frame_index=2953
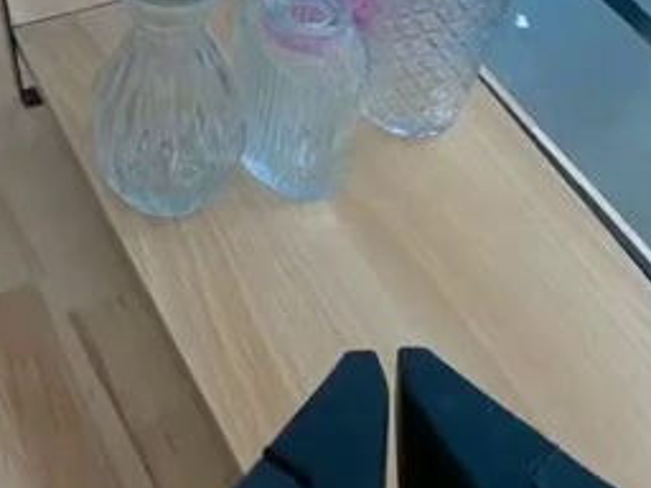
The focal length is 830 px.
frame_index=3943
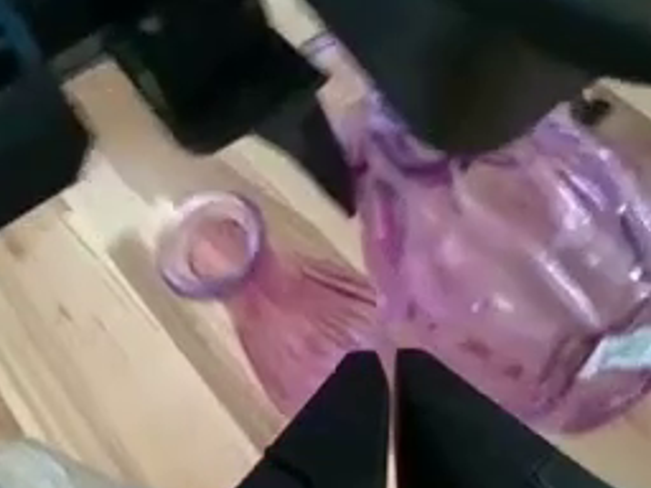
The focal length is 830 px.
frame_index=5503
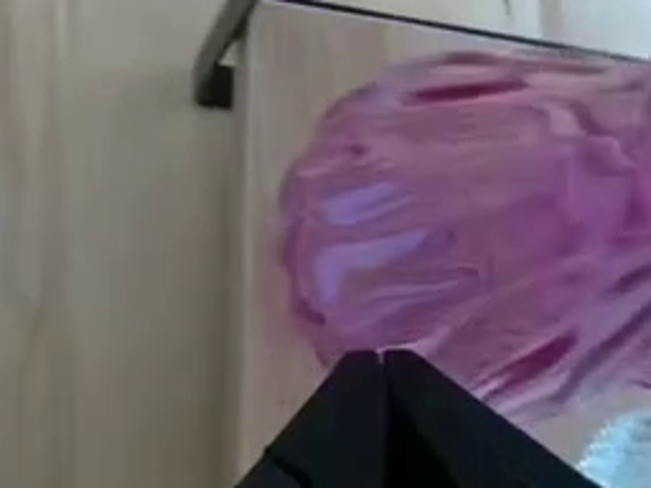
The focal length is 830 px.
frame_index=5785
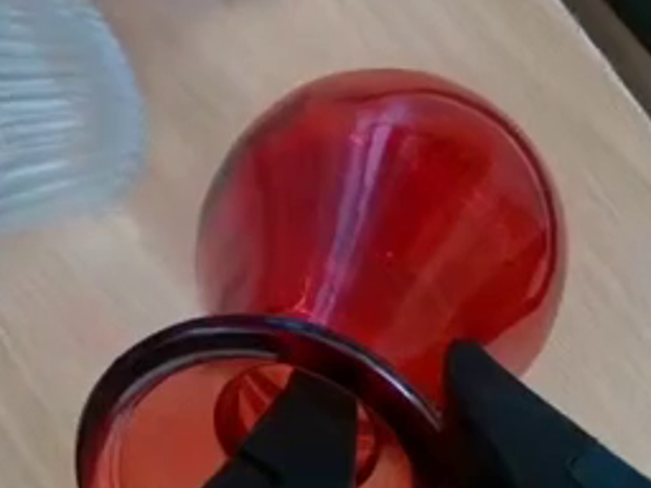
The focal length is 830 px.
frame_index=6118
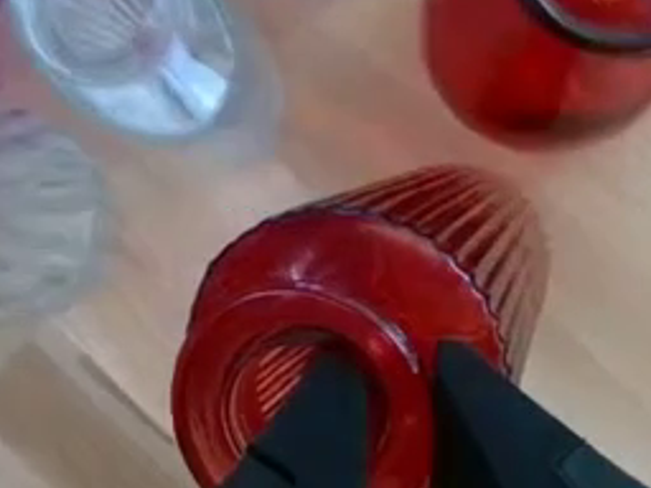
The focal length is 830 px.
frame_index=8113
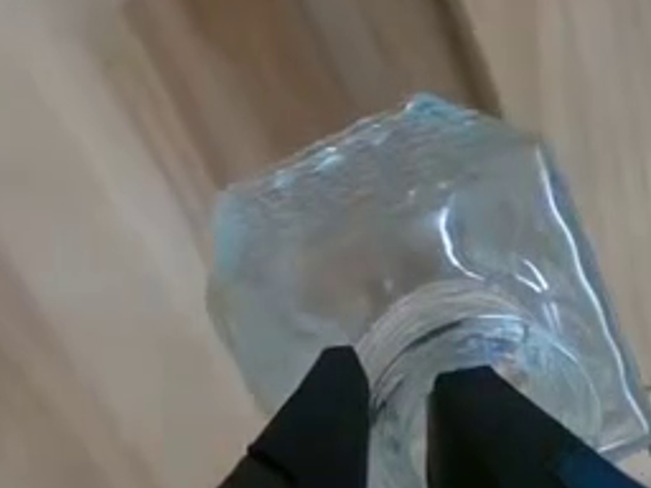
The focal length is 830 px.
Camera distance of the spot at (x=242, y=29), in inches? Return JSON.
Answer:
{"estimate_in": 9.3}
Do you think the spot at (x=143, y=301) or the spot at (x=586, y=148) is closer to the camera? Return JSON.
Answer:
{"estimate": "spot at (x=586, y=148)"}
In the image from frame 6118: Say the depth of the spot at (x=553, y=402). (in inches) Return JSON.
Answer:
{"estimate_in": 9.8}
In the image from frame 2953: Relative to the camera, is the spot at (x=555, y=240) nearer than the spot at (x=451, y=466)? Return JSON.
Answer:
{"estimate": false}
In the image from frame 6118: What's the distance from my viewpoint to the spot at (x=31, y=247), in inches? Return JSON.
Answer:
{"estimate_in": 7.9}
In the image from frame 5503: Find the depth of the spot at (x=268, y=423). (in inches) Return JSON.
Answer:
{"estimate_in": 6.1}
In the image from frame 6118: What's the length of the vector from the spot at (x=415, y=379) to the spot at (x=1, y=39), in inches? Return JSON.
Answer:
{"estimate_in": 8.4}
